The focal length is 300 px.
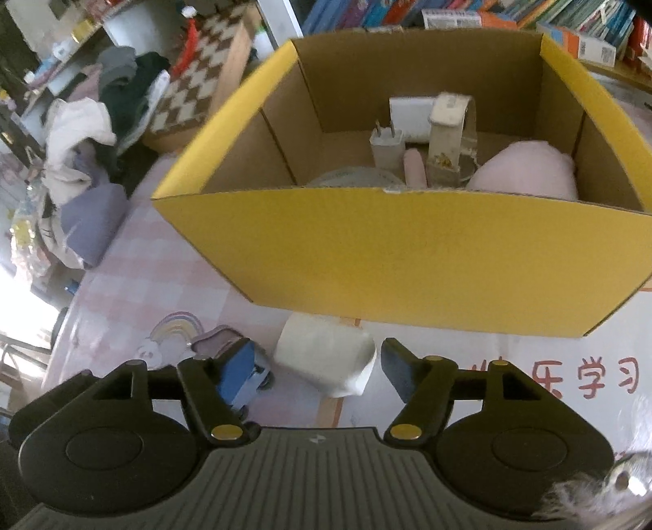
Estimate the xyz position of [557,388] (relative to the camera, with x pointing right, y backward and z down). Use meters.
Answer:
(0.147, -0.131, 0.071)

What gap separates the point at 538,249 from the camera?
0.285ft

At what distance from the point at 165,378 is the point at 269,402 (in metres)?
0.117

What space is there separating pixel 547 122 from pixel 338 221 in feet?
0.781

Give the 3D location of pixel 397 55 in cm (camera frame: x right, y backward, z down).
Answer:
(7.2, -21.1, -19.0)

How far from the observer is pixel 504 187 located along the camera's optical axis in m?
0.142

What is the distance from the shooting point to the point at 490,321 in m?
0.148

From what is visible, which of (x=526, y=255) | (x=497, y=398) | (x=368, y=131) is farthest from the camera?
(x=368, y=131)

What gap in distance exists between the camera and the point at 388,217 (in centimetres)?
9.8

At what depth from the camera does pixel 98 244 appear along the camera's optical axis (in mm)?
328

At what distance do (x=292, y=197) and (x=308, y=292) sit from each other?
0.081 metres

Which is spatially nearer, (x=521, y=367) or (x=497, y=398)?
(x=497, y=398)

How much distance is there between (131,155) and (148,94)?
127mm

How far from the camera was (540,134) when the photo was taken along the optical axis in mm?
208

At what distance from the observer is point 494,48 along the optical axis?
170 millimetres

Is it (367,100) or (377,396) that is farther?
(367,100)

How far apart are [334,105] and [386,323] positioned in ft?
0.736

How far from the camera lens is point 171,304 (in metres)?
0.255

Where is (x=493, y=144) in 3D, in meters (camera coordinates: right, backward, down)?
(0.174, -0.241, -0.124)

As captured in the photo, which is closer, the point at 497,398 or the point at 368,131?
the point at 497,398

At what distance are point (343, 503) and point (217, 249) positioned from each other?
139mm

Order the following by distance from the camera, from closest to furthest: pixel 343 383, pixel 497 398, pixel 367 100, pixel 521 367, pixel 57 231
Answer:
1. pixel 497 398
2. pixel 343 383
3. pixel 521 367
4. pixel 367 100
5. pixel 57 231

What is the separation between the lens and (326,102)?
0.915ft
